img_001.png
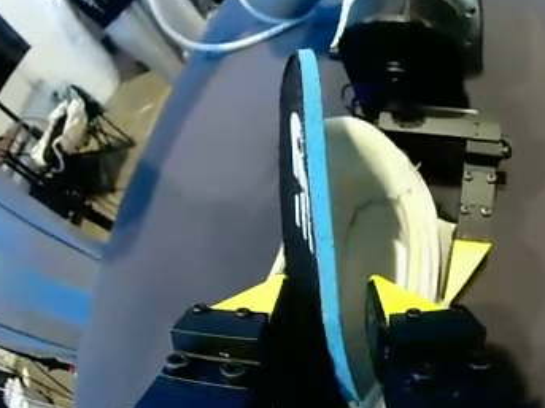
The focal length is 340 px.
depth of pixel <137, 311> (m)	0.315
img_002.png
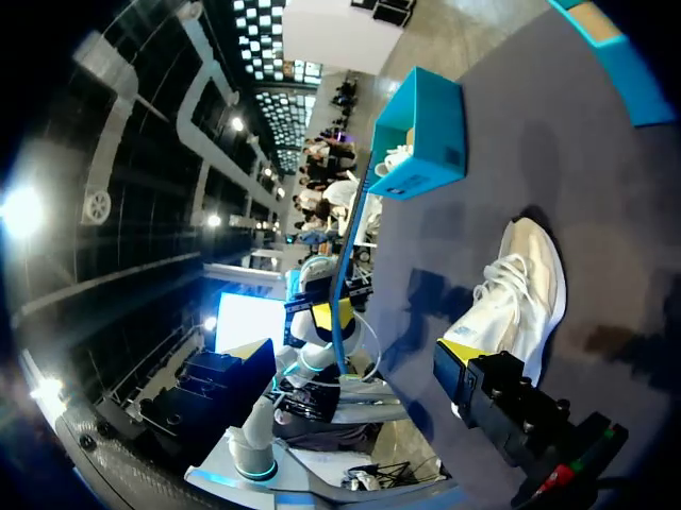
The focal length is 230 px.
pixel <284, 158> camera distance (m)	7.171
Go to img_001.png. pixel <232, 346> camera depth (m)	0.083
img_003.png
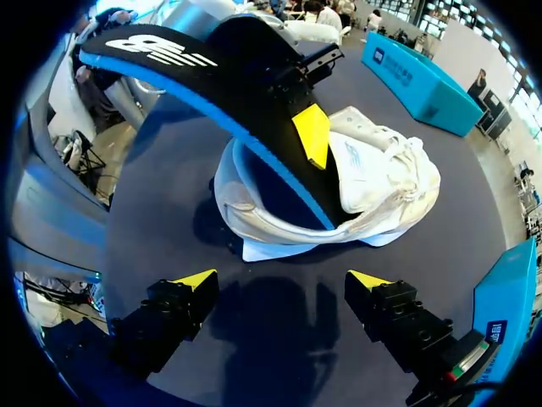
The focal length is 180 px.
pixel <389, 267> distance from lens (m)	0.183
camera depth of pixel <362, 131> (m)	0.132
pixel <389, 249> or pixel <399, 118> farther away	pixel <399, 118>
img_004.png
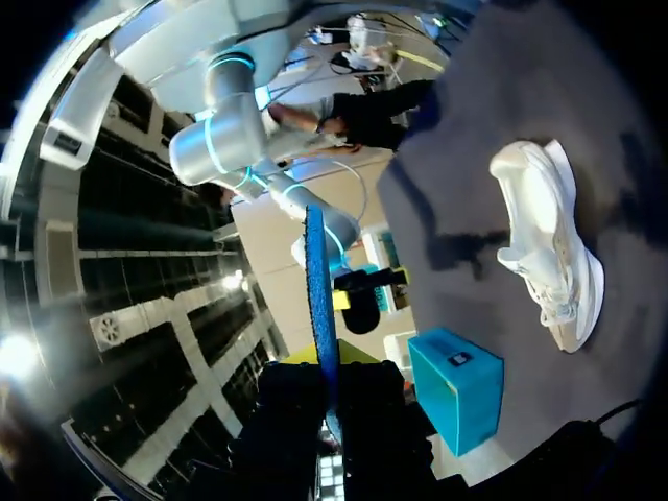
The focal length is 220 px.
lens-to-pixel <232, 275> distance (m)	6.132
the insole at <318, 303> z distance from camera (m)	0.080
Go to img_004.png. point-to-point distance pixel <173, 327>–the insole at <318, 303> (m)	4.893
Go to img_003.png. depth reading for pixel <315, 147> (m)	0.104
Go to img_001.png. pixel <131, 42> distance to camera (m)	1.410
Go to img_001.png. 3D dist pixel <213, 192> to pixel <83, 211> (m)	1.142
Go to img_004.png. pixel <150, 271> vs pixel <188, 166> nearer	pixel <188, 166>
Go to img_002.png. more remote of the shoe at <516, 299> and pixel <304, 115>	pixel <304, 115>
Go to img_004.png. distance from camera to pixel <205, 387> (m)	3.669
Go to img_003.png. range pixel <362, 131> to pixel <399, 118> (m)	0.295
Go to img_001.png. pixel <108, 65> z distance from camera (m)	2.750
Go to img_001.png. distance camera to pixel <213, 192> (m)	0.329
